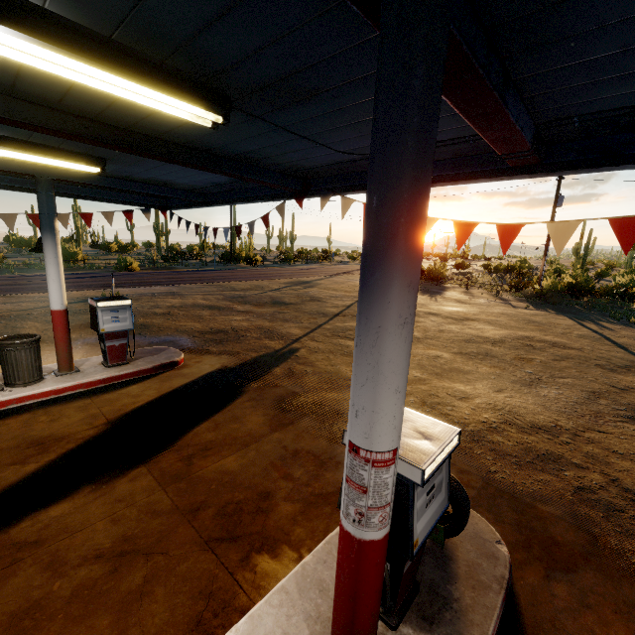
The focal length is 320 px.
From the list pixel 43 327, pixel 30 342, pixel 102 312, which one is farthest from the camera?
pixel 43 327

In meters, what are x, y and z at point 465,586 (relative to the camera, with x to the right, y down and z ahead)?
(1.31, 2.39, 2.81)

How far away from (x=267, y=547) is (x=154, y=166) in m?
5.92

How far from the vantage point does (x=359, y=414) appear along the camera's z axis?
1557 millimetres

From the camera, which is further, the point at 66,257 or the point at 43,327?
the point at 66,257

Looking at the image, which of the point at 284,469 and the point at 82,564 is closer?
the point at 82,564

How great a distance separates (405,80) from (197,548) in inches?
164

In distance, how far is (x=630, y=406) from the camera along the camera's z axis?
23.0 ft

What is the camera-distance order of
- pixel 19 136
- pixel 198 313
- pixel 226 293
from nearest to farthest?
pixel 19 136, pixel 198 313, pixel 226 293

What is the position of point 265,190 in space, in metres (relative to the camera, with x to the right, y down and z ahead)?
(-1.09, -2.64, 6.63)

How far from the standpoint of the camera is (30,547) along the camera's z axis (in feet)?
10.4

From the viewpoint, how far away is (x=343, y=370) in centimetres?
828

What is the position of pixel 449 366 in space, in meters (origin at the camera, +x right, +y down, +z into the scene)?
(3.74, 1.39, 8.97)

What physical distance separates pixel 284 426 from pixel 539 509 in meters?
3.79

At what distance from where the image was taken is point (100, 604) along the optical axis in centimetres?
273

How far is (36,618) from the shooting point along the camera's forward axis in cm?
262

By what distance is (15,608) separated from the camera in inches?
104

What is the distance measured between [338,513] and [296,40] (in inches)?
175

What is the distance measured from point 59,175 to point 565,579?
9.53 m

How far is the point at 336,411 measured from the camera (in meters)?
6.25

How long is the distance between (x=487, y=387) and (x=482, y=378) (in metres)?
0.59

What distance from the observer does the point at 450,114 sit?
9.41 ft
